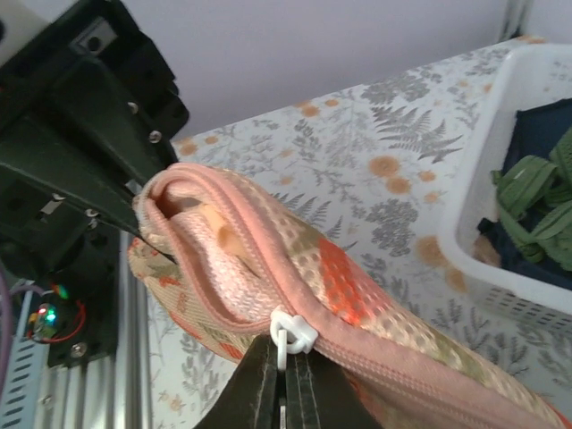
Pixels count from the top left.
Q1. Which is nearer to the camera, would you say: the spot at (360, 50) or the spot at (130, 41)?
A1. The spot at (130, 41)

Q2. Which is nearer to the camera, would you say: the spot at (353, 371) or the spot at (518, 39)?
A2. The spot at (353, 371)

Q3. Which is nearer to the camera, would you say: the spot at (154, 74) or the spot at (96, 103)?
A3. The spot at (96, 103)

Q4. Length of the straight line joining the spot at (130, 41) and the spot at (360, 50)? A rough figure will do.
A4. Roughly 58 cm

Q5. Check: the spot at (155, 407) nearer than 17 cm to camera?
A5. No

Q6. What's the spatial distance between the spot at (353, 371) and the spot at (154, 74)? A rough figure will do.
A6. Roughly 16 cm

